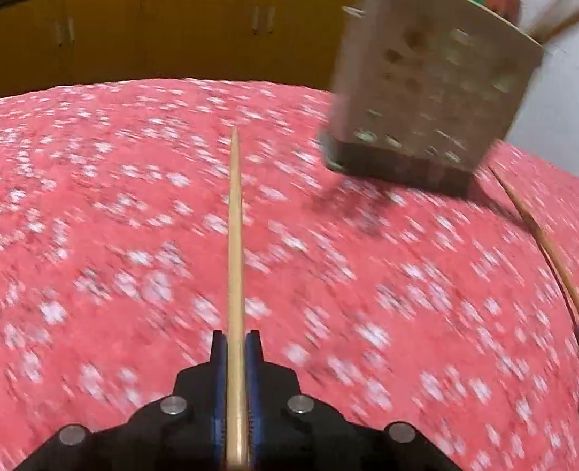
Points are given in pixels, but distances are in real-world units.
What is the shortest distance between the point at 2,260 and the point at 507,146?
0.543 metres

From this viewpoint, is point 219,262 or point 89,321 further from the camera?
point 219,262

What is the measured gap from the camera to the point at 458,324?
0.512 feet

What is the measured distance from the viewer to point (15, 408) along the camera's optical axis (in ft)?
0.265

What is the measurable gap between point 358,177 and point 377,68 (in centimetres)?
7.9

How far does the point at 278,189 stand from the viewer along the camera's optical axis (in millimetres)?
197

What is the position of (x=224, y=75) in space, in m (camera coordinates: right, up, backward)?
(-0.236, 0.646, -1.194)

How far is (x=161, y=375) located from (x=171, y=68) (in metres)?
1.295

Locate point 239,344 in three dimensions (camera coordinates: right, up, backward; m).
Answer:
(-0.016, -0.036, -0.103)

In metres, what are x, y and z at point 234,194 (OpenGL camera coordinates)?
(-0.028, 0.022, -0.171)

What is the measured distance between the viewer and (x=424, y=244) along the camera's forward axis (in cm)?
19.2

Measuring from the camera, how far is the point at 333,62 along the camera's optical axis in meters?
1.234

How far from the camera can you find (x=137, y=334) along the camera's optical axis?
118 millimetres

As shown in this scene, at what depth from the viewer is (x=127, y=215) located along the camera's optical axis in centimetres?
16.0

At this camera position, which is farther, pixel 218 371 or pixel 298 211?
pixel 298 211

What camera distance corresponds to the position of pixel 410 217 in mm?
207

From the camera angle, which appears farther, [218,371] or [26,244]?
[26,244]

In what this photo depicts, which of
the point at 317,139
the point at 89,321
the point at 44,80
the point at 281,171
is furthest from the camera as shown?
the point at 44,80

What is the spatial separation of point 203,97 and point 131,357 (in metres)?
0.230

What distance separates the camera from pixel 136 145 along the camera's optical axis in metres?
0.203

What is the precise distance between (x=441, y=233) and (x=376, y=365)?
0.112m

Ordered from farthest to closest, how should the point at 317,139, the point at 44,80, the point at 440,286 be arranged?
1. the point at 44,80
2. the point at 317,139
3. the point at 440,286

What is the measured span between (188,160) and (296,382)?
0.162 m
